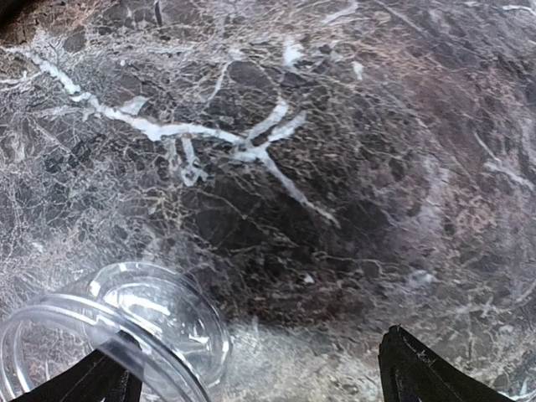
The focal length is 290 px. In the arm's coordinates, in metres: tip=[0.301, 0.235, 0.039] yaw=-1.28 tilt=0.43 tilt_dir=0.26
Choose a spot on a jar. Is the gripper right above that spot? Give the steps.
Jar: at (142, 301)
Spot straight below the gripper: (260, 317)
Gap right in the picture: about -0.055 m
Gap up in the picture: about 0.006 m
Picture right, in the arm's axes = (cos(yaw), sin(yaw)) = (cos(-1.28), sin(-1.28)) = (0.287, -0.958)
Picture up, in the arm's axes = (-sin(yaw), cos(yaw)) = (0.958, 0.287)
Move = gap right * picture right + gap up * picture up = -0.055 * (0.287, -0.958) + 0.006 * (0.958, 0.287) = (-0.010, 0.054) m
New position = tip + move = (0.301, 0.235) + (-0.010, 0.054) = (0.291, 0.289) m
Distance to move = sqrt((-0.010)^2 + 0.054^2) = 0.055 m
Lined up (within 0.02 m)? 0.055 >= 0.02, so no
